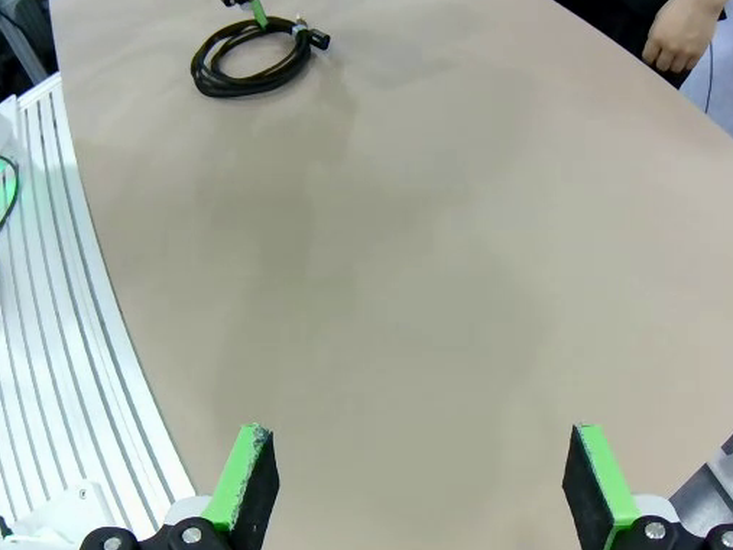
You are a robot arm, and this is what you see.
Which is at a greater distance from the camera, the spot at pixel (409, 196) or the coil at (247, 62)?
My answer is the coil at (247, 62).
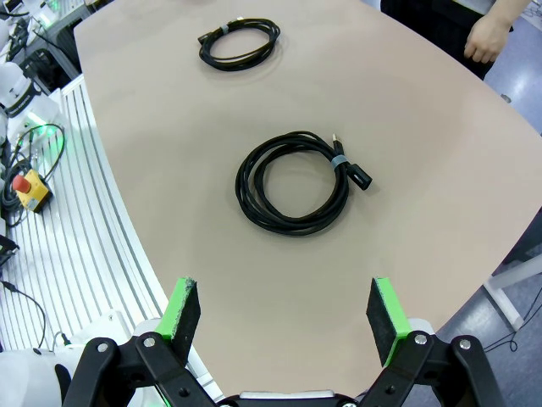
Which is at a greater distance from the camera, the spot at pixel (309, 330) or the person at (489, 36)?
My answer is the person at (489, 36).
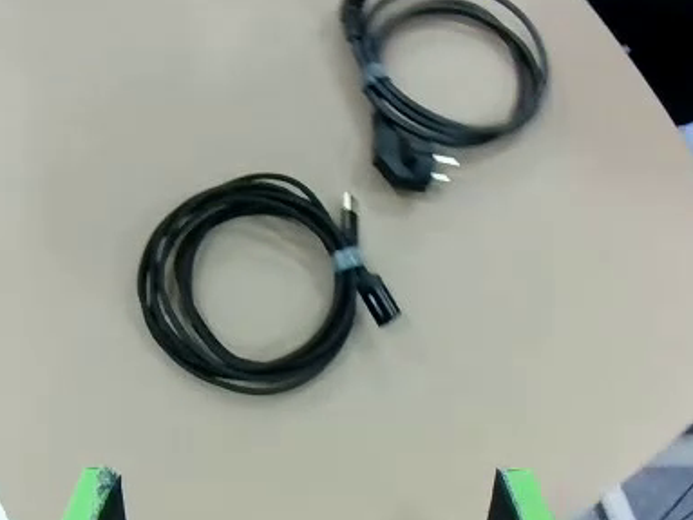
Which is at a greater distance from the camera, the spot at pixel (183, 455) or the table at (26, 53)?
My answer is the table at (26, 53).
